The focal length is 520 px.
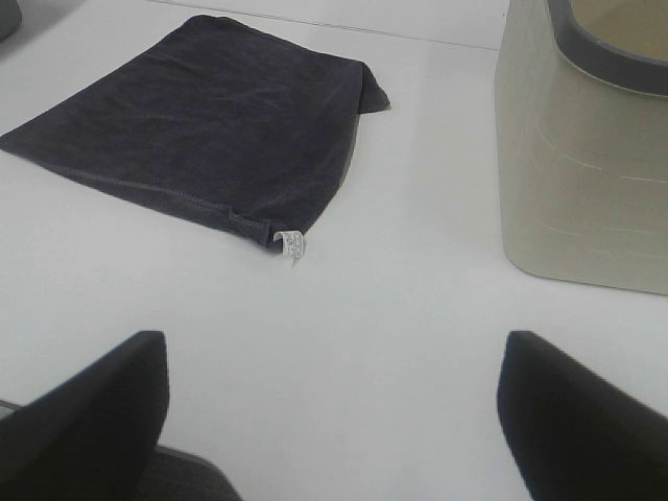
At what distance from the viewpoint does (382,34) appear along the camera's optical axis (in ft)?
2.210

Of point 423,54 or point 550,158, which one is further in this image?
point 423,54

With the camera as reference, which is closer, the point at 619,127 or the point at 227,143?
the point at 619,127

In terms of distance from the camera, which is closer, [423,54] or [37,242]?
[37,242]

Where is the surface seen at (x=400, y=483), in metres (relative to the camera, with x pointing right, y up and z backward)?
(0.041, -0.156, -0.326)

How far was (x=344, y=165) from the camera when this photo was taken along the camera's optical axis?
514mm

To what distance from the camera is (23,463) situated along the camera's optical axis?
6.7 cm

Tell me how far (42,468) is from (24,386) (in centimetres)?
34.9

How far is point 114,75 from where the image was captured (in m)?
0.602

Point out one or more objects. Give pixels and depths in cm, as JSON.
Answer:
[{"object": "tag", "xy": [292, 244], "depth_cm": 43.7}]

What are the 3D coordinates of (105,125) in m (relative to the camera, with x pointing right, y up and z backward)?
(-0.236, 0.110, -0.545)

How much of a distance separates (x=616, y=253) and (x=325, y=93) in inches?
13.46

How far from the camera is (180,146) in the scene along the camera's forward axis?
0.526 m

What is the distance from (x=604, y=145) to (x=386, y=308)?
189 mm

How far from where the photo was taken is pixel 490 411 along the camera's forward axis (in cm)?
35.7

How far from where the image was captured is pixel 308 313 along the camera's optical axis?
404mm

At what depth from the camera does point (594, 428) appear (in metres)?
0.084

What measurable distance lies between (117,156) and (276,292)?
9.05 inches
